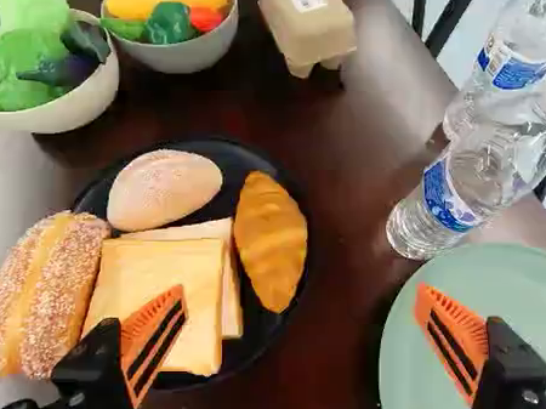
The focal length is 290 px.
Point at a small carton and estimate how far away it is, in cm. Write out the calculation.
Location: (310, 17)
Endpoints: (273, 37), (342, 2)
Span in pixels = sqrt((342 - 273)^2 + (37 - 2)^2) = 77 px
Actual span ≈ 9.3 cm
Distance from the camera = focal length * actual span / span in pixels = 290 * 9.3 / 77 = 35.0 cm
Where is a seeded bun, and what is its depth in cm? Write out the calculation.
Location: (43, 293)
Endpoints: (16, 373), (62, 211)
Span in pixels = sqrt((62 - 16)^2 + (373 - 211)^2) = 168 px
Actual span ≈ 12.8 cm
Distance from the camera = focal length * actual span / span in pixels = 290 * 12.8 / 168 = 22.1 cm
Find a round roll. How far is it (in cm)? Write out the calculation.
Location: (165, 188)
Endpoints: (150, 153), (172, 221)
Span in pixels = sqrt((172 - 150)^2 + (221 - 153)^2) = 71 px
Actual span ≈ 6.6 cm
Distance from the camera = focal length * actual span / span in pixels = 290 * 6.6 / 71 = 27.0 cm
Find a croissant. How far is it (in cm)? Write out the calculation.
Location: (269, 239)
Endpoints: (269, 176), (269, 310)
Span in pixels = 310 - 176 = 134 px
Actual span ≈ 12.8 cm
Distance from the camera = focal length * actual span / span in pixels = 290 * 12.8 / 134 = 27.7 cm
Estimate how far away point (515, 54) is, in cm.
23.8
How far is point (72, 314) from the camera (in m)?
0.22
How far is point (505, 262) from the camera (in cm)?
28.1
